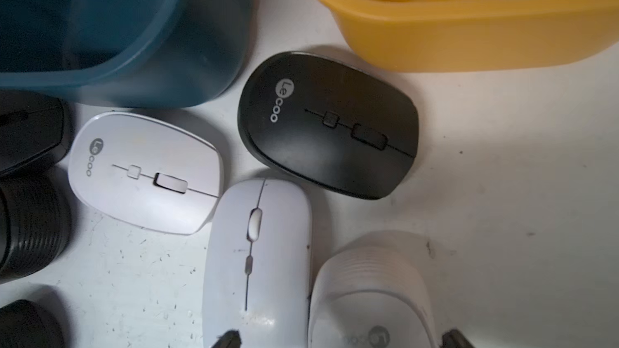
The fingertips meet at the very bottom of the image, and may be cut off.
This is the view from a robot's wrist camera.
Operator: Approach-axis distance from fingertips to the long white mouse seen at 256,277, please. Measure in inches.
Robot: Something like 1.6 inches.
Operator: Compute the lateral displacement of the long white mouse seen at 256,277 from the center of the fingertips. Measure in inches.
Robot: From here, 1.7 inches to the left.
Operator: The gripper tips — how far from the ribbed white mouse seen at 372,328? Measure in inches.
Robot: Around 1.0 inches, I'd say.
